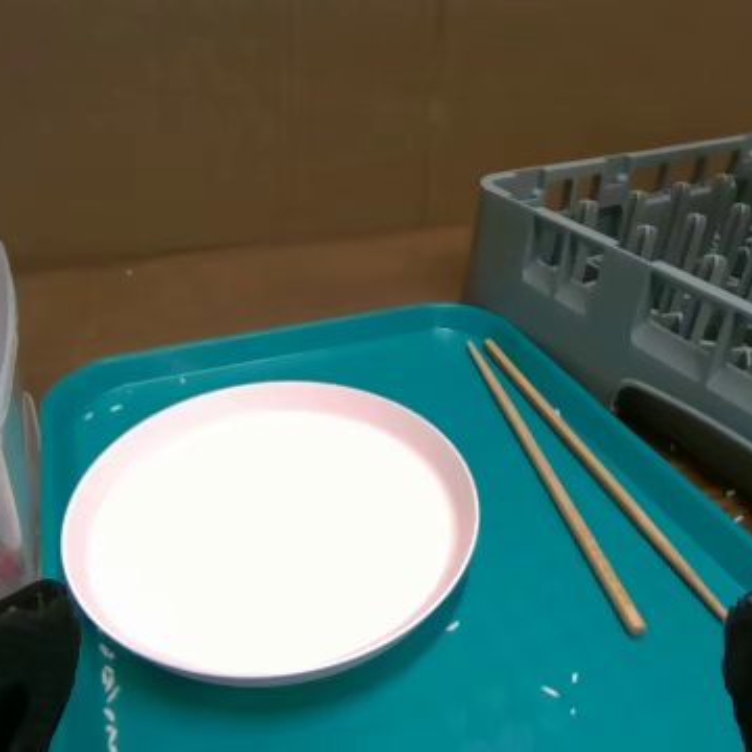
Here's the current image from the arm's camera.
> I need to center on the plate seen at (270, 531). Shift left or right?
Left.
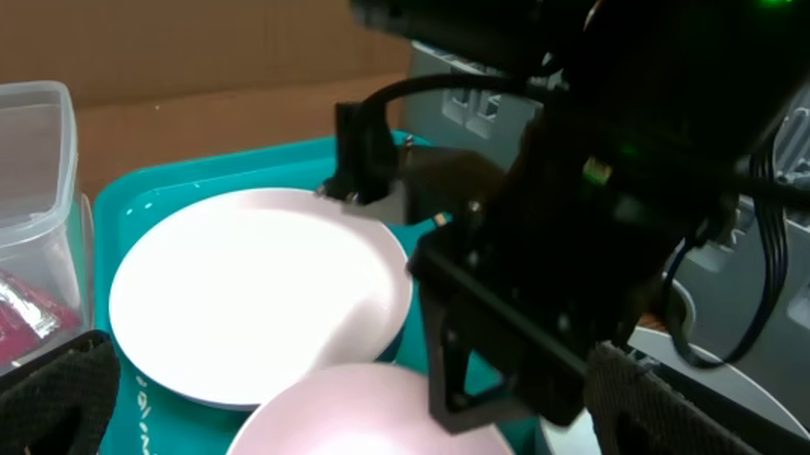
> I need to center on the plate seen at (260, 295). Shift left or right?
Left.
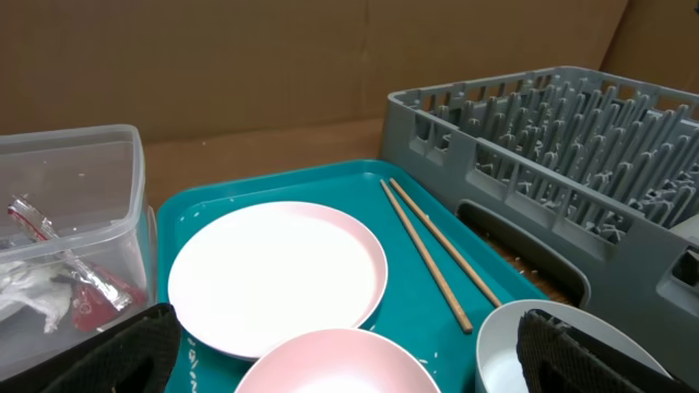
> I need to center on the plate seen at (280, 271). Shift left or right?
Left.
